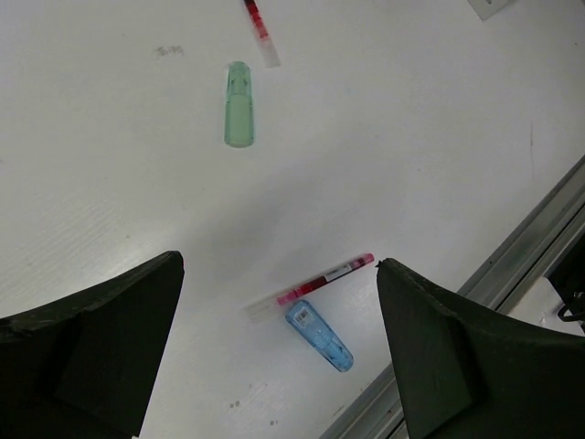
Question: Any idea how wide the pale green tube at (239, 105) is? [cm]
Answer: 2.5 centimetres

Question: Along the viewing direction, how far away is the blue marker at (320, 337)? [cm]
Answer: 34.2 centimetres

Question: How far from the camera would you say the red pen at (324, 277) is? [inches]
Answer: 14.0 inches

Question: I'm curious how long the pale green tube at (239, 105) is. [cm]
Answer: 8.7 centimetres

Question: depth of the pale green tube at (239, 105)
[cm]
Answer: 34.5 centimetres

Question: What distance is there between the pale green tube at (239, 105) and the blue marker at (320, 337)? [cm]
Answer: 23.5 centimetres

